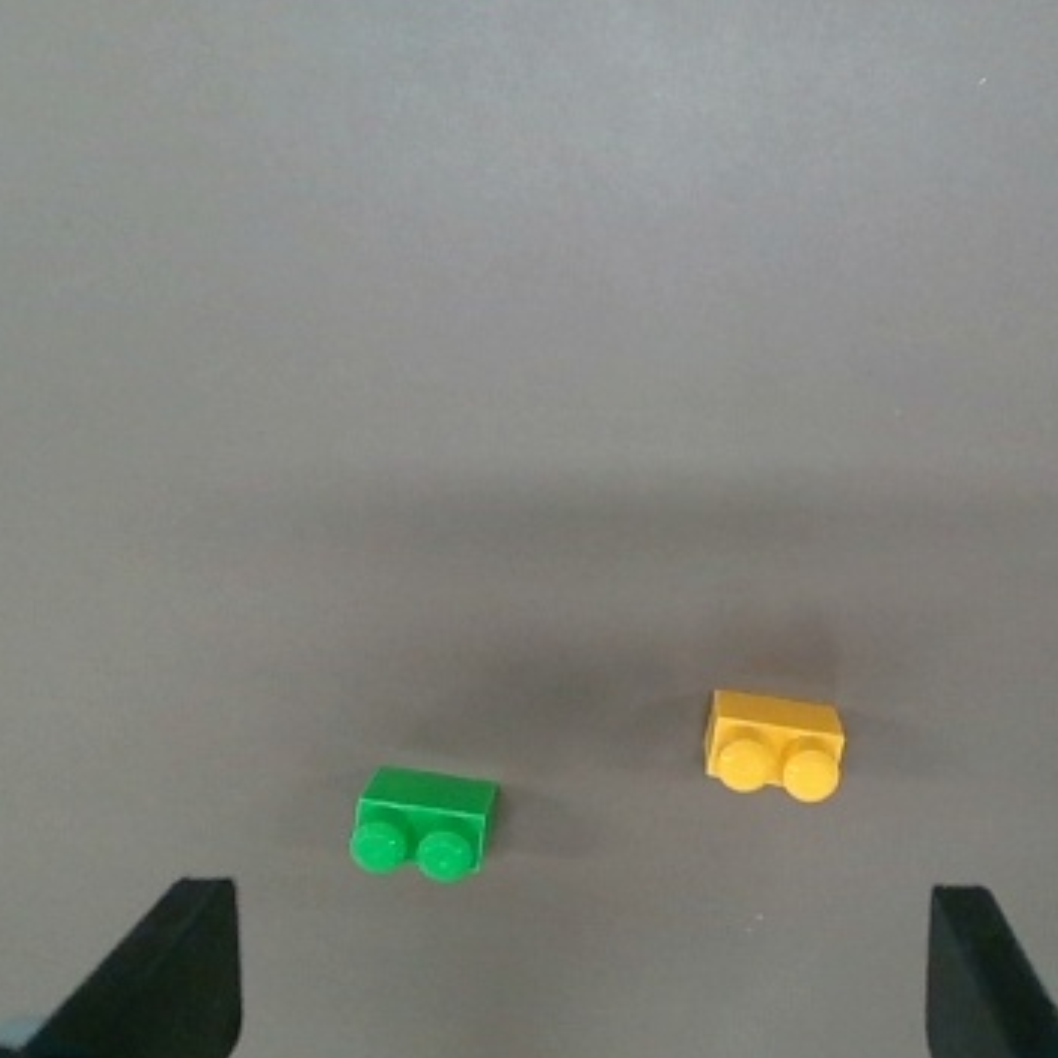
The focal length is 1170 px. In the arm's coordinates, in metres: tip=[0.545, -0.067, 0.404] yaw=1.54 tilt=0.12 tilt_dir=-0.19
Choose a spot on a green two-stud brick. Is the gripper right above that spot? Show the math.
Green two-stud brick: at (429, 818)
Going straight down, the gripper lands at: (658, 419)
Gap right in the image ≈ -0.113 m
Gap up in the image ≈ -0.186 m
Image right, in the arm's axes = (cos(yaw), sin(yaw)) = (cos(1.54), sin(1.54)) = (0.031, 1.000)
Image up, in the arm's axes = (-sin(yaw), cos(yaw)) = (-1.000, 0.031)
Move = gap right * image right + gap up * image up = -0.113 * (0.031, 1.000) + (-0.186) * (-1.000, 0.031) = (0.182, -0.119) m
New position = tip + move = (0.545, -0.067) + (0.182, -0.119) = (0.727, -0.186) m
Length of the move = sqrt(0.182^2 + (-0.119)^2) = 0.217 m
Lined up (within 0.02 m)? 0.217 >= 0.02, so no
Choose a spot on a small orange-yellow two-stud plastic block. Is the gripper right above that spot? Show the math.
Small orange-yellow two-stud plastic block: at (764, 739)
Going straight down, the gripper lands at: (658, 419)
Gap right in the image ≈ 0.049 m
Gap up in the image ≈ -0.150 m
Image right, in the arm's axes = (cos(yaw), sin(yaw)) = (cos(1.54), sin(1.54)) = (0.031, 1.000)
Image up, in the arm's axes = (-sin(yaw), cos(yaw)) = (-1.000, 0.031)
Move = gap right * image right + gap up * image up = 0.049 * (0.031, 1.000) + (-0.150) * (-1.000, 0.031) = (0.152, 0.044) m
New position = tip + move = (0.545, -0.067) + (0.152, 0.044) = (0.697, -0.023) m
Length of the move = sqrt(0.152^2 + 0.044^2) = 0.158 m
Lined up (within 0.02 m)? 0.158 >= 0.02, so no
